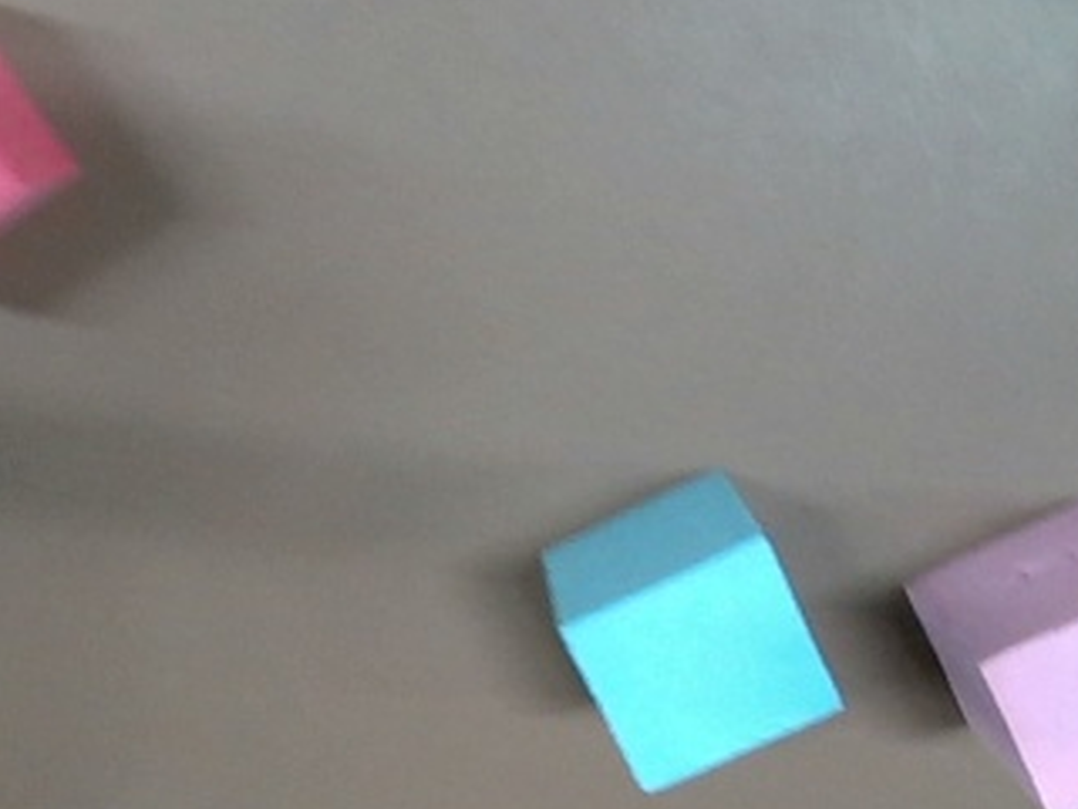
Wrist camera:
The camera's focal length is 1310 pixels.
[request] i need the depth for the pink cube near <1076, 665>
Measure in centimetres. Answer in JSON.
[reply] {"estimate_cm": 36}
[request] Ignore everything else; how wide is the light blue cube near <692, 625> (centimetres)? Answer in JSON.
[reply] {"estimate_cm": 6}
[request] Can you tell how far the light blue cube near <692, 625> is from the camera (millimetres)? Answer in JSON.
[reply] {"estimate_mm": 355}
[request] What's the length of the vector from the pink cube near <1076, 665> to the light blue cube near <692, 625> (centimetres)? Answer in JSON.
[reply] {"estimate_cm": 11}
